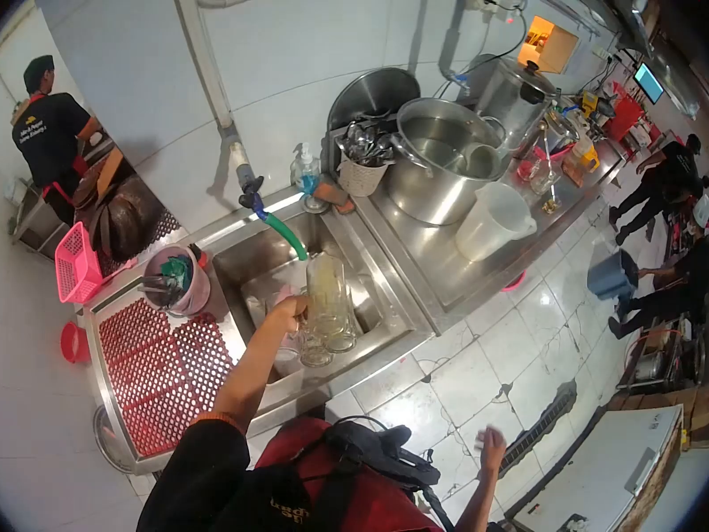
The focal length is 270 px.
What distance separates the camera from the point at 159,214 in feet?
2.43

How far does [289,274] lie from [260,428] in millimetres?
630

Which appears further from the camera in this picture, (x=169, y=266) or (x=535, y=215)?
(x=535, y=215)

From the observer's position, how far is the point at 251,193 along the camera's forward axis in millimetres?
420

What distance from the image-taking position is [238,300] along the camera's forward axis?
0.94m

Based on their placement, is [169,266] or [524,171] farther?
[524,171]

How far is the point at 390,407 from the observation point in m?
1.40

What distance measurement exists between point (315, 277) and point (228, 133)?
376 mm

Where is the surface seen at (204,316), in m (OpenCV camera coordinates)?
(-0.407, 0.137, 0.653)

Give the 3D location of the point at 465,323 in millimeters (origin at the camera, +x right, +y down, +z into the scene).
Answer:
(686, 351, 1565)

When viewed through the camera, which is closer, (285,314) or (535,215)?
(285,314)

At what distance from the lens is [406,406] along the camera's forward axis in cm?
139.0

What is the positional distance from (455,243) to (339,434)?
611mm

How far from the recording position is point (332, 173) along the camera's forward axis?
2.679 feet

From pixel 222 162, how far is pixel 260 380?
518mm

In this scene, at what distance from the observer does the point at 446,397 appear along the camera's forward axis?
139.6 centimetres

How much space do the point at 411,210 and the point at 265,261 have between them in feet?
1.83

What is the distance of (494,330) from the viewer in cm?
156.9

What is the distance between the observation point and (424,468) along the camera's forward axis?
0.40m

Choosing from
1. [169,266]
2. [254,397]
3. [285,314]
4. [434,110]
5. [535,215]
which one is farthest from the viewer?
[535,215]

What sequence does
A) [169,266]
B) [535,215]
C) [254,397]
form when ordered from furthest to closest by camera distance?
[535,215], [169,266], [254,397]

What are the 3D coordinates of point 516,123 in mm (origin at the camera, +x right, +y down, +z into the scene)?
(523, -457, 676)

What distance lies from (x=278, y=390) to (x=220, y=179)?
56.0cm
